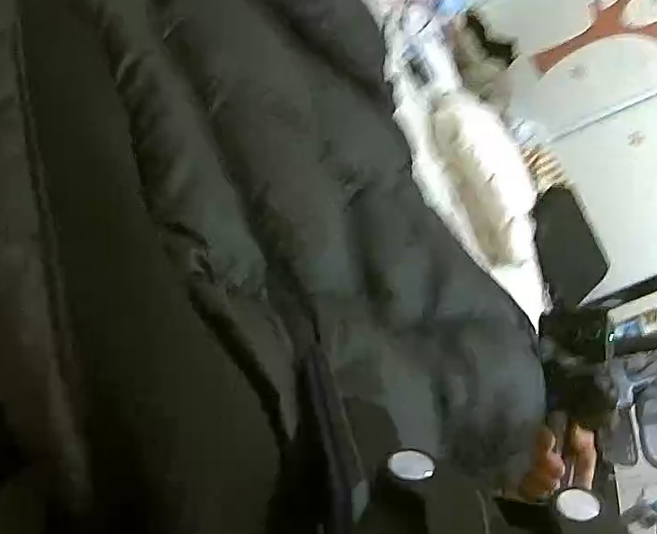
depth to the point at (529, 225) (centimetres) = 111.8
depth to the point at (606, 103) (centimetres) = 174.6
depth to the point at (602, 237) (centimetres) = 171.5
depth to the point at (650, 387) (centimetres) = 106.6
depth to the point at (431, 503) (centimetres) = 7.9
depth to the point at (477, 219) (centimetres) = 96.8
